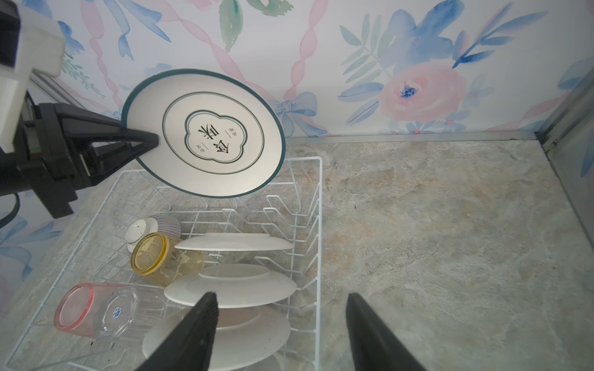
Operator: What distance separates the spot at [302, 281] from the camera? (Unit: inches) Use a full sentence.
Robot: The z-distance from the camera to the spot at [302, 281] is 14.1 inches.
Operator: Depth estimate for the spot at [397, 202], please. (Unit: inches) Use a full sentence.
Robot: Seen from the camera, the spot at [397, 202] lies at a depth of 15.2 inches.
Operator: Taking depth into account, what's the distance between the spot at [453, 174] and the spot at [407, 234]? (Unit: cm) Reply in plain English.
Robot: Straight-line distance, the spot at [453, 174] to the spot at [407, 234]: 14.7 centimetres.
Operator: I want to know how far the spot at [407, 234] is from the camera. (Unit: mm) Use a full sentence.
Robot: The spot at [407, 234] sits 351 millimetres from the camera.
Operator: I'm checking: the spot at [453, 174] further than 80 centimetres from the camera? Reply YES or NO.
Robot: NO
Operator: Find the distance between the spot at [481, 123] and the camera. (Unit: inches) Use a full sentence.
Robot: From the lens, the spot at [481, 123] is about 16.7 inches away.
